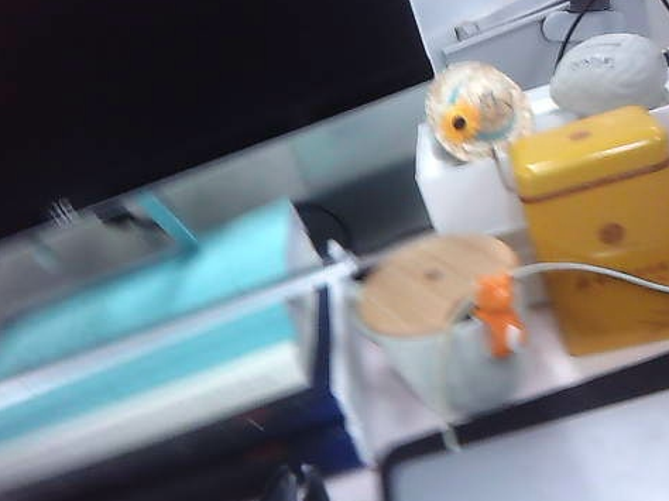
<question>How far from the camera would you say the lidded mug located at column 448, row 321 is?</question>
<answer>roughly 35.7 cm</answer>
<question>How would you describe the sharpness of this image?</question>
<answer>The image is blurred, most noticeably on the left side.</answer>
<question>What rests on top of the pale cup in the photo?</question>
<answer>A round wooden-looking lid</answer>
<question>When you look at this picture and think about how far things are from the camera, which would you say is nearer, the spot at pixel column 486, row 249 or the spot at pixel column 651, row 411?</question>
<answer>the spot at pixel column 651, row 411</answer>
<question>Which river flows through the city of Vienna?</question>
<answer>The Danube</answer>
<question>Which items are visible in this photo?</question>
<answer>The photo shows a pale lidded cup, a small orange figure, a yellow container, a small straw hat, a pale rounded object, a stack of teal, white and dark items, a white cable and a large black panel.</answer>
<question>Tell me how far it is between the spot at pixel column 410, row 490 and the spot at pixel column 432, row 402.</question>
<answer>roughly 7.4 cm</answer>
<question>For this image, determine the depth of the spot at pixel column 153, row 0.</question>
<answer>roughly 38.0 cm</answer>
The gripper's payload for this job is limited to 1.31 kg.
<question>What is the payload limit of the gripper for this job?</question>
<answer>The payload limit is 1.31 kg.</answer>
